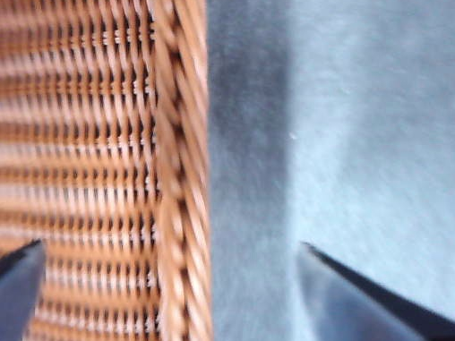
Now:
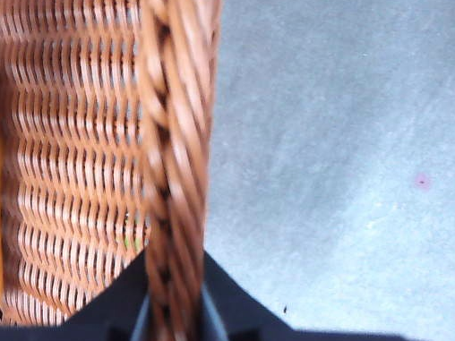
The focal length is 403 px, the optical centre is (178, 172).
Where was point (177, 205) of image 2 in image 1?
moved
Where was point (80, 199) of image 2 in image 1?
out of view
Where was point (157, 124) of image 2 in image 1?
moved
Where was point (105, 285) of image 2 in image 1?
out of view
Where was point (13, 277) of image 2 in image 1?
out of view
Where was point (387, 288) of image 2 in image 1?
out of view
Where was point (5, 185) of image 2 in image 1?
out of view
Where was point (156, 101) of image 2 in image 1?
moved
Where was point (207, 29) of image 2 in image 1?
moved
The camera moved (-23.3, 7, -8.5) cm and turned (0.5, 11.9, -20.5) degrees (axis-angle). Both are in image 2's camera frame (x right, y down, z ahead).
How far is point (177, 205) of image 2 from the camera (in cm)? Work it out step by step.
Same point in image 1: it moved, so can't triangulate
Depth ≈ 9.1 cm
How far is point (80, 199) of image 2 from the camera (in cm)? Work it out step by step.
Same point in image 1: out of view, so can't triangulate
Depth ≈ 17.9 cm
